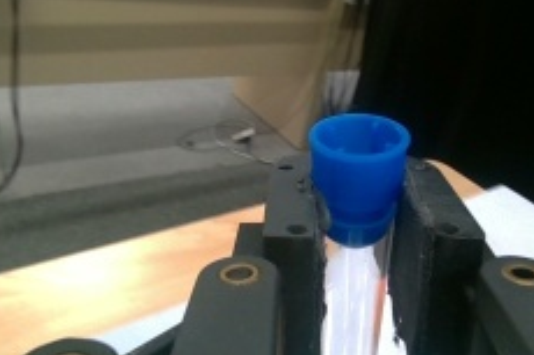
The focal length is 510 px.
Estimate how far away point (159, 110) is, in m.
2.10
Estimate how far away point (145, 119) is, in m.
2.01
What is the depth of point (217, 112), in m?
2.18
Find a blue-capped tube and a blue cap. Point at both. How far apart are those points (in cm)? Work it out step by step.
Blue-capped tube: at (342, 170), depth ≈ 9.2 cm
Blue cap: at (372, 175), depth ≈ 9.2 cm
Difference across the image ≈ 0.6 cm
Depth difference = 9.2 - 9.2 = 0.0 cm
Distance = √(difference across the image² + depth difference²) = √(0.6² + 0.0²) = 0.6 cm
